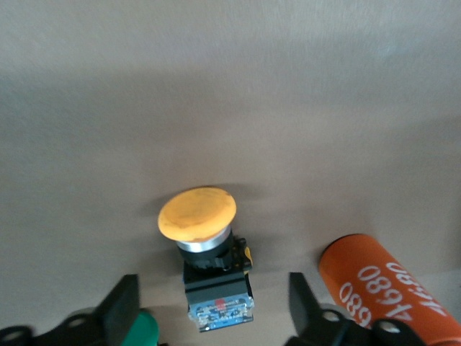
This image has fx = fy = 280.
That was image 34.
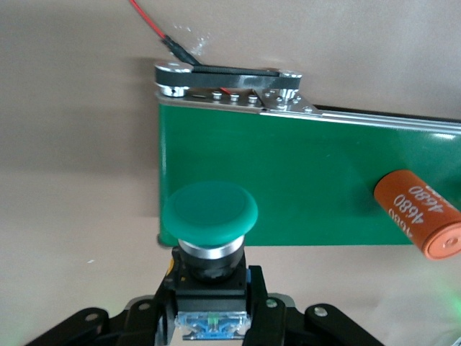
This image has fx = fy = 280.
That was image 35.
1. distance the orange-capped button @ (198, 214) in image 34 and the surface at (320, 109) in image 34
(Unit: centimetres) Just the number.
8.2
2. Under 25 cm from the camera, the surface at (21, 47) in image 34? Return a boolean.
True
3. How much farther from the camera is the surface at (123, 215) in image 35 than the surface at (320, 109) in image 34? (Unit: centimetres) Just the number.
19.9
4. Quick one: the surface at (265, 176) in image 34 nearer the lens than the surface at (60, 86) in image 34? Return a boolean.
False
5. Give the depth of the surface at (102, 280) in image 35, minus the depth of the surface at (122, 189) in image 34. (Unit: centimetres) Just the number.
25.3
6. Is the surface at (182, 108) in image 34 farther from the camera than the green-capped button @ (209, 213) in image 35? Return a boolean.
True
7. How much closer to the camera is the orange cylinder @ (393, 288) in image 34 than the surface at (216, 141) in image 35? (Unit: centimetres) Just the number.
9.0
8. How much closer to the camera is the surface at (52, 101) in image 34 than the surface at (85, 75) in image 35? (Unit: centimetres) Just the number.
12.5
